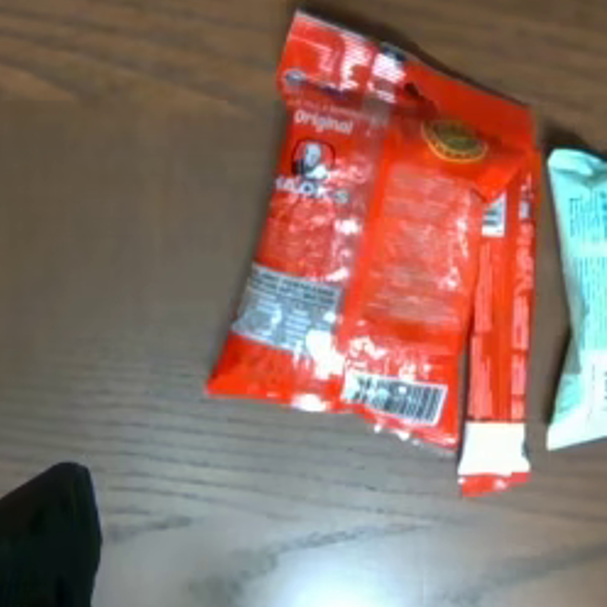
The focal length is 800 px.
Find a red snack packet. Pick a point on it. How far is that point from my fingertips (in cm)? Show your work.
Where the fingertips would meet: pixel (382, 509), depth ≈ 9.5 cm
Red snack packet: pixel (402, 150), depth ≈ 32.2 cm
Ahead = object depth − fingertip depth = 32.2 − 9.5 = 22.7 cm
Right of the fingertips ≈ 0.6 cm
Down from the fingertips ≈ -6.5 cm
Distance = √(ahead² + right² + down²) = √(22.7² + 0.6² + (-6.5)²) = 23.6 cm
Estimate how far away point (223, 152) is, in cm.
35.2
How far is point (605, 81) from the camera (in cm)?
36.7
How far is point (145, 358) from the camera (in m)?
0.351
